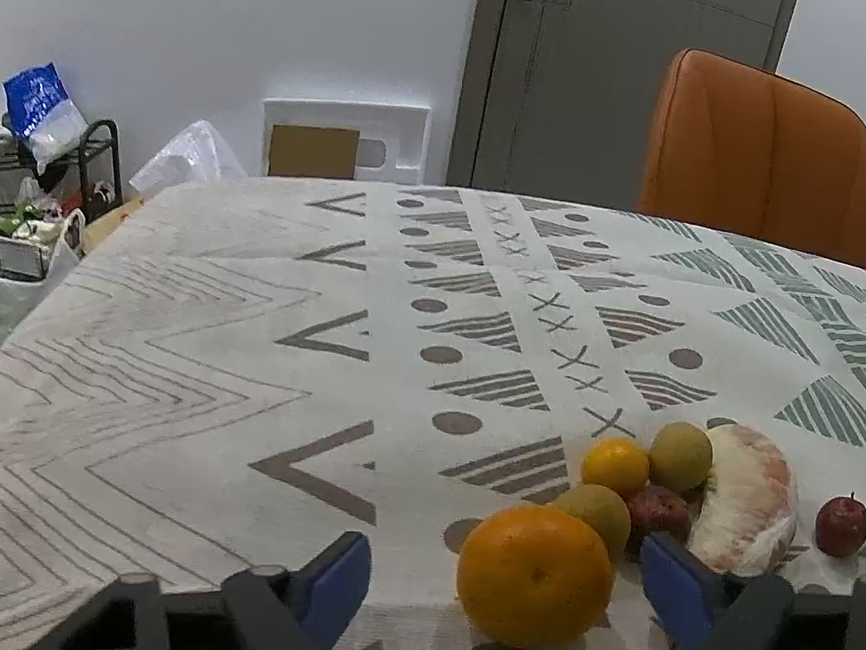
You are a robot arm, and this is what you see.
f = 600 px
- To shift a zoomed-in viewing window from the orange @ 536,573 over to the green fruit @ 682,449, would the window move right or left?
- Right.
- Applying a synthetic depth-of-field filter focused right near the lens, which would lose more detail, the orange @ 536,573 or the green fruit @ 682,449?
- The green fruit.
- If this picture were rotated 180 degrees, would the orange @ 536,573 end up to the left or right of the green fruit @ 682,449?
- Right.
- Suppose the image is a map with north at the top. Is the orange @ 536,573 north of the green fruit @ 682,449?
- No.
